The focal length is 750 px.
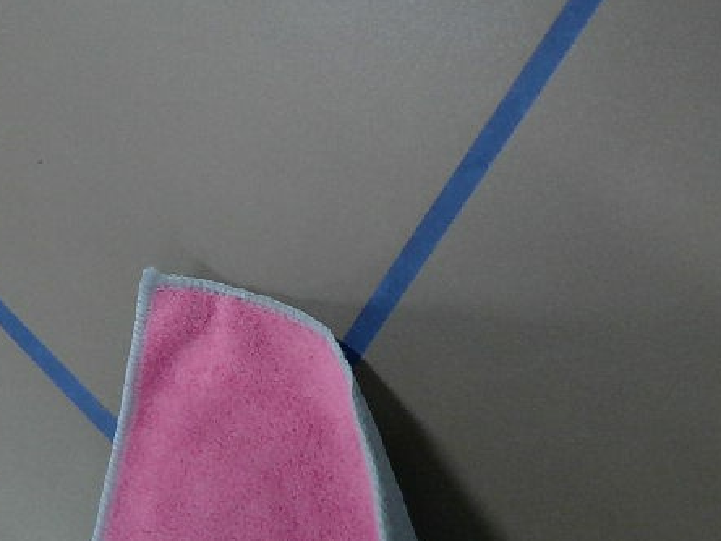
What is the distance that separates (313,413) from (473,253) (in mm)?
87

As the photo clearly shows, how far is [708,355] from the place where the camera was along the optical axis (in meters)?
0.24

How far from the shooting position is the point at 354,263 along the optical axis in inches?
11.59

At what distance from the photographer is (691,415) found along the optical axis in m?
0.24

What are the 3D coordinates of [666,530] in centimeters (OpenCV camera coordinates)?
(9.9, 8.4, 24.3)

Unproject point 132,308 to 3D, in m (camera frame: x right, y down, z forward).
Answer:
(-0.104, 0.017, 0.338)

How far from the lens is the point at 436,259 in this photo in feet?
0.92

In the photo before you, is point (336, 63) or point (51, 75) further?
point (51, 75)

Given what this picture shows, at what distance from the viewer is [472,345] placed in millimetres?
273

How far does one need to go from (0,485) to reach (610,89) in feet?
1.09

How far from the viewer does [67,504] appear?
34.7cm

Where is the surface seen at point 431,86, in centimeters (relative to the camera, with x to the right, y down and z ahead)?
(2.7, -7.0, 28.7)

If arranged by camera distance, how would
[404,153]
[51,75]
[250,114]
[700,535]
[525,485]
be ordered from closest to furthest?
[700,535]
[525,485]
[404,153]
[250,114]
[51,75]

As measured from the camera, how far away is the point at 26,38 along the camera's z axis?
0.38m

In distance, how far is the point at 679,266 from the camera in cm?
24.8

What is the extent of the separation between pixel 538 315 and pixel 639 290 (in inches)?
1.34

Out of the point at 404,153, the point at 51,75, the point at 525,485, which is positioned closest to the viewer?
the point at 525,485

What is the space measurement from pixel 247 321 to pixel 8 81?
0.636ft

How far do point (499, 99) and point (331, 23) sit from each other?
80mm

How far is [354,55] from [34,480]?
250mm

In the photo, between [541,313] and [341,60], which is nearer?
[541,313]

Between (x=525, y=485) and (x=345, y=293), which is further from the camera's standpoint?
(x=345, y=293)

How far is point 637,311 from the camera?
9.91 inches
